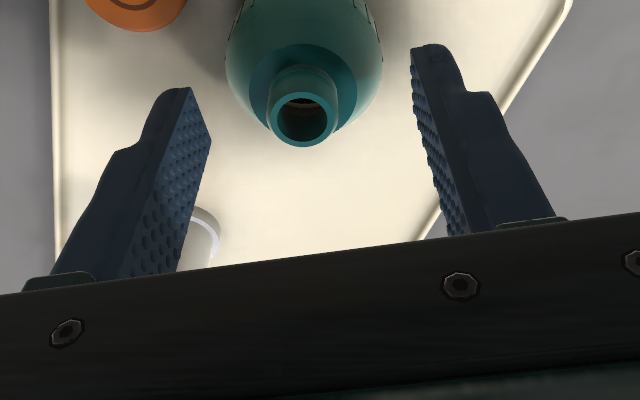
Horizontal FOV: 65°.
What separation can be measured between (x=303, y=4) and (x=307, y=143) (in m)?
0.040

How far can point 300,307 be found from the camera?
6.2cm

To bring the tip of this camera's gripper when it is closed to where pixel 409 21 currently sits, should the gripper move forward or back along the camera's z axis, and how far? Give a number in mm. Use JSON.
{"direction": "forward", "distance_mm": 20}

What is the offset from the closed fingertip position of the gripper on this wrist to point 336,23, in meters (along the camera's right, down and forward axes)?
(0.009, -0.020, -0.005)

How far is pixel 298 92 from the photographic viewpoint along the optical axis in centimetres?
13.3

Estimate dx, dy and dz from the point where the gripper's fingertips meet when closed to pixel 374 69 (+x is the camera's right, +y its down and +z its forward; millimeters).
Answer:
(21, -10, 6)

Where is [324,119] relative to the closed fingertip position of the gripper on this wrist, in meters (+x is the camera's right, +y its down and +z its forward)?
(0.006, 0.007, -0.004)

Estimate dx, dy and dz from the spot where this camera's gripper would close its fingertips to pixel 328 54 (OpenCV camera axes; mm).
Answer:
(7, -10, -8)

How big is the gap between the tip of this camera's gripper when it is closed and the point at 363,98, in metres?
0.019

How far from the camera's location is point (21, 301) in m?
0.072

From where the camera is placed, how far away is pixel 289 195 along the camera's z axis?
21.9 centimetres

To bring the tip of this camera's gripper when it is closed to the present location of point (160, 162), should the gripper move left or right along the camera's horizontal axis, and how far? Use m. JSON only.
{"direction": "left", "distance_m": 0.033}

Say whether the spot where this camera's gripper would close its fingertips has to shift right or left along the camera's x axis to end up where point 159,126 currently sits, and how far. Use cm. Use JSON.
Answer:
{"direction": "left", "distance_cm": 3.7}

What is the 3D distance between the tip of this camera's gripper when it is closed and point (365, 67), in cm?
2.0

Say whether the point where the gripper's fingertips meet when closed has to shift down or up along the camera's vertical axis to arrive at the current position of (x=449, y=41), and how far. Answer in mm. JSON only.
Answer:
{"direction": "up", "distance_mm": 24}

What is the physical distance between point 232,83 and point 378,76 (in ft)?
0.152

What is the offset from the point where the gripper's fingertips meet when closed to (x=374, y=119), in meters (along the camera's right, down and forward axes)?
(0.026, -0.001, 0.045)

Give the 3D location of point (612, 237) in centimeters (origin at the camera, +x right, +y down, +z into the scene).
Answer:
(3.6, 0.5, 6.2)

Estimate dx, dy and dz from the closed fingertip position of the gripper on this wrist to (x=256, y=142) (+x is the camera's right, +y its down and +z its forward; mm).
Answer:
(-21, 8, 51)
